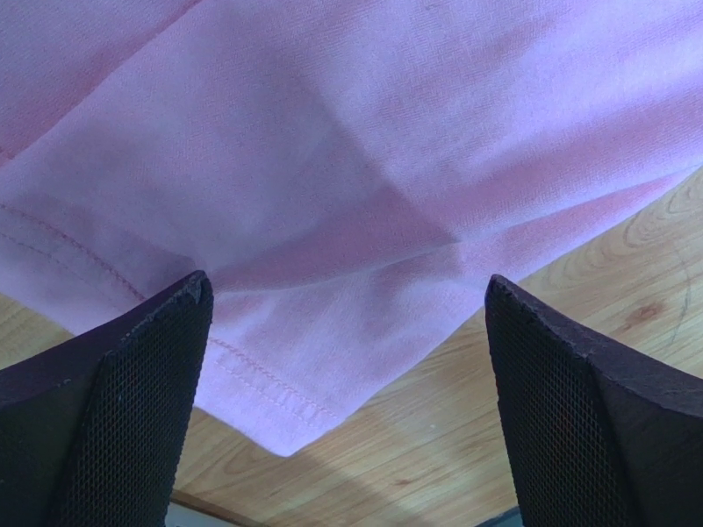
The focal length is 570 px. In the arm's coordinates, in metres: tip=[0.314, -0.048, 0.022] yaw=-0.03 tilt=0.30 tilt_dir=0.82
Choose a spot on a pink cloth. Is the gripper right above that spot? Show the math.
Pink cloth: at (335, 98)
Where the gripper would land: (343, 279)
Gap right in the picture: about -0.002 m
Gap up in the picture: about 0.051 m
Picture right, in the arm's axes = (cos(yaw), sin(yaw)) = (cos(-0.03), sin(-0.03)) = (1.000, -0.030)
Picture up, in the arm's axes = (-sin(yaw), cos(yaw)) = (0.030, 1.000)
Move = gap right * picture right + gap up * picture up = -0.002 * (1.000, -0.030) + 0.051 * (0.030, 1.000) = (0.000, 0.051) m
New position = tip + move = (0.314, -0.048) + (0.000, 0.051) = (0.314, 0.003) m
Distance to move = sqrt(0.000^2 + 0.051^2) = 0.051 m
Lined up (within 0.02 m)? 0.051 >= 0.02, so no
